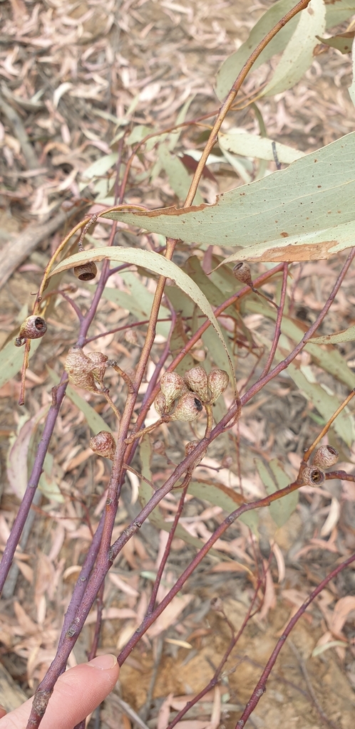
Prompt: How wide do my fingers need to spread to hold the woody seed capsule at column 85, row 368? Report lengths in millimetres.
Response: 13 millimeters

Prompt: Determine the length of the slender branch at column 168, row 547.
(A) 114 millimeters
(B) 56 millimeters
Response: B

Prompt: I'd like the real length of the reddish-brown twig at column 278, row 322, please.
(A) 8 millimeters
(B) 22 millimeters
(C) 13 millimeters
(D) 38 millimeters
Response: D

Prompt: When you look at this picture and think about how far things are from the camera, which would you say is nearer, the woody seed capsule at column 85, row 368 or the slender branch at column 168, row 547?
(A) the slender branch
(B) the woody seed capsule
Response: B

